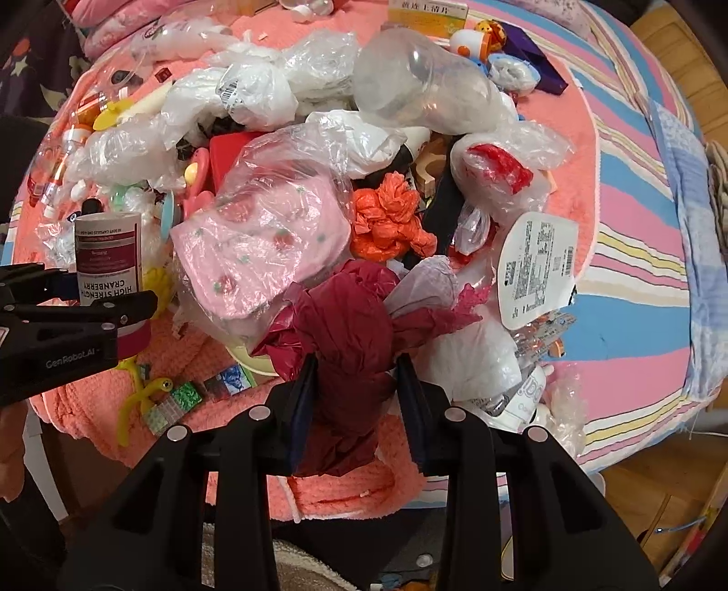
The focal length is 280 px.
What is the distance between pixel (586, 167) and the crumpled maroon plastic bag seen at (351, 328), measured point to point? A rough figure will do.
38 cm.
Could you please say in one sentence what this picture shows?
It shows black grippers reaching over a cluttered pile of plastic bags, bottles and small items on a coral-coloured cloth.
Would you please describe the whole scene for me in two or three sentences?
A jumble of crumpled plastic bags, packaging, containers and small colourful objects is spread over a coral-coloured cloth, which lies on striped fabric. Black gripper jaws reach in from the bottom, around a bunched-up maroon bag, and another black gripper comes in from the left near a labelled bottle. Wooden surfaces can be seen along the right side.
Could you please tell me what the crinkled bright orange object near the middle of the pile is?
A crumpled orange plastic bag
